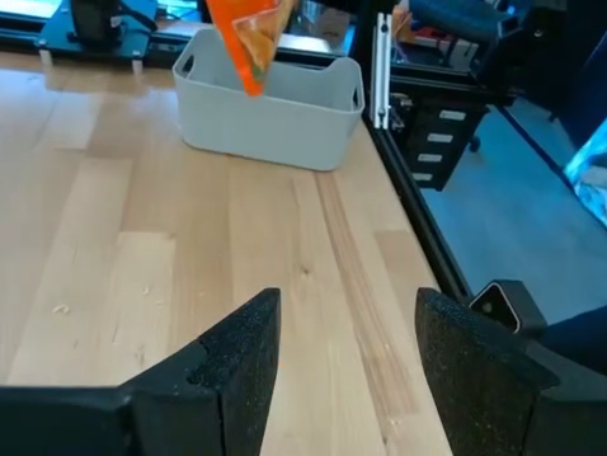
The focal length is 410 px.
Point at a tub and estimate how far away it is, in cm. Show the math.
Position in the image: (267, 102)
Edges: (174, 80), (357, 122)
Span in the image = sqrt((357 - 174)^2 + (122 - 80)^2) = 188 px
True span: about 18.4 cm
Depth = focal length * true span / span in the image = 410 * 18.4 / 188 = 40.1 cm
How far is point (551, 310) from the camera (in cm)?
157.9
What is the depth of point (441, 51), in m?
3.028
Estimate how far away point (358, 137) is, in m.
0.540
